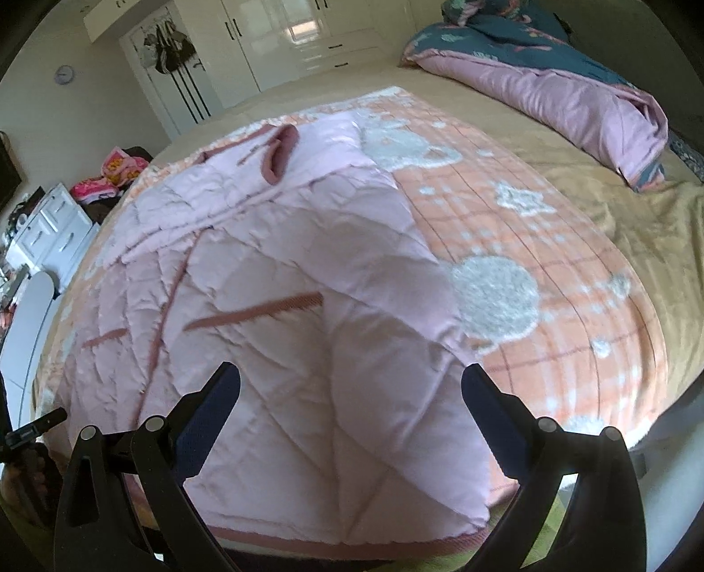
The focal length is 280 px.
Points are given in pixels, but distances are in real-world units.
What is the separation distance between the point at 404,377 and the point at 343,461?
0.194 ft

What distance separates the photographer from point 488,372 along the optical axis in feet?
0.521

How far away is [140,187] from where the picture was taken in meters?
0.669

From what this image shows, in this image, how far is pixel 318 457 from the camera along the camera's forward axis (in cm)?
13.4

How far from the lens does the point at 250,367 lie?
0.180m

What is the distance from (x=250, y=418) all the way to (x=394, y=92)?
789mm

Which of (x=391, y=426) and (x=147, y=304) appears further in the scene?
(x=147, y=304)

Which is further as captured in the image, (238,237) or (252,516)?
(238,237)

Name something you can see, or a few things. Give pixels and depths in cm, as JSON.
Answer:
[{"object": "jacket", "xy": [281, 309], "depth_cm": 20.8}, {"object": "blanket", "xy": [554, 309], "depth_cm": 16.7}]

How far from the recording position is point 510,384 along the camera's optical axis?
5.88 inches

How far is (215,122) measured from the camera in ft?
3.539

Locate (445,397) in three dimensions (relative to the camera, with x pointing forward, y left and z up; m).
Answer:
(0.131, -0.050, -0.059)

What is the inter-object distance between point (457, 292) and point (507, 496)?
0.154 metres

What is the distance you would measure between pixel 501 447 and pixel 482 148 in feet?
1.314

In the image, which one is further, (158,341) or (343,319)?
(158,341)

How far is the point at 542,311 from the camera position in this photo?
170 millimetres

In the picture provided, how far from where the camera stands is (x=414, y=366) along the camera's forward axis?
147 mm

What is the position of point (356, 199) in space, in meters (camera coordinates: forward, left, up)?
(0.261, -0.005, 0.085)
